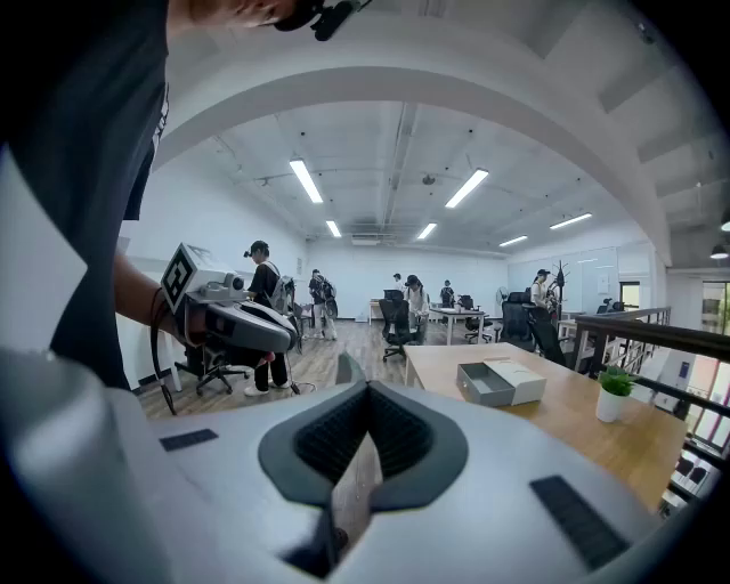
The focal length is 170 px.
How distant is the open box at <508, 381> from pixel <472, 169>? Answer: 13.0 feet.
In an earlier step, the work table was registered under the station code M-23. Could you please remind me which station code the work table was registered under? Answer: M-23
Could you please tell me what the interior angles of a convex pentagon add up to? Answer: The interior angles of a convex pentagon add up to 540 degrees.
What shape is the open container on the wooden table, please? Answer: Rectangular
What depth does the camera see pixel <418, 187> at? Answer: 11.6 feet.
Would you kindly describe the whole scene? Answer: This is a wide-angle view of a bright room with white walls, a wood-look floor and long ceiling lights. Several people are standing around the room among desks and chairs, and someone close by on the left has a gripper device at their hand. A wooden table on the right holds an open box and a small green plant in a white pot.
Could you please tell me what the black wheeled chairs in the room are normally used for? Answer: They are normally used for sitting on while working at a desk.
